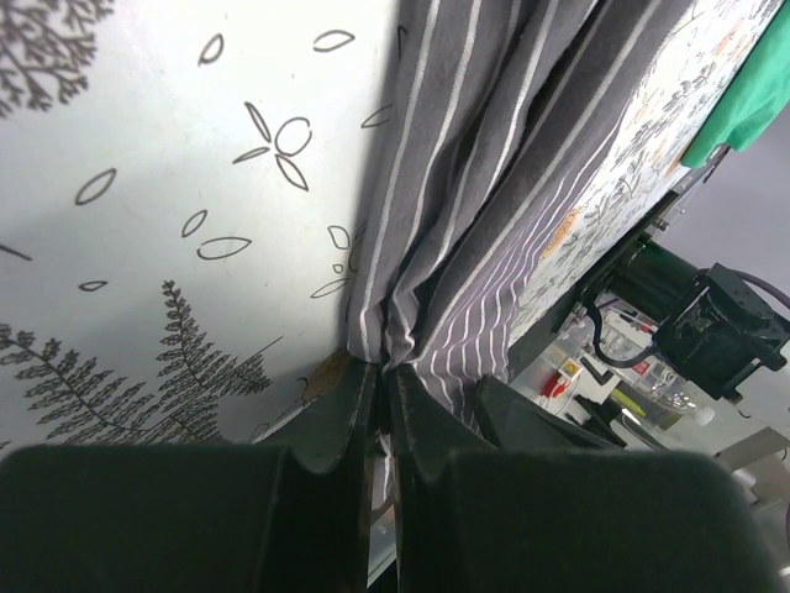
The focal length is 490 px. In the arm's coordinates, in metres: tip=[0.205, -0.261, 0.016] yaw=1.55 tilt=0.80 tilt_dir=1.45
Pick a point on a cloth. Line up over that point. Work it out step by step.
Cloth: pixel (756, 95)
Going straight down, the gripper lands at: (370, 350)
Error right in the image ≈ 0.373 m
Error up in the image ≈ -0.067 m, ignoring height (the point only appears above the landing spot because of the viewpoint)
Image right, in the arm's axes = (cos(yaw), sin(yaw)) = (cos(1.55), sin(1.55)) = (0.021, 1.000)
Image up, in the arm's axes = (-sin(yaw), cos(yaw)) = (-1.000, 0.021)
Move = error right × image right + error up × image up = 0.373 × (0.021, 1.000) + (-0.067) × (-1.000, 0.021) = (0.075, 0.372) m
Goal = tip + move = (0.205, -0.261) + (0.075, 0.372) = (0.280, 0.111) m
Length of the move = √(0.075² + 0.372²) = 0.379 m
Lined up before moving (within 0.02 m)? 0.379 ≥ 0.02, so no
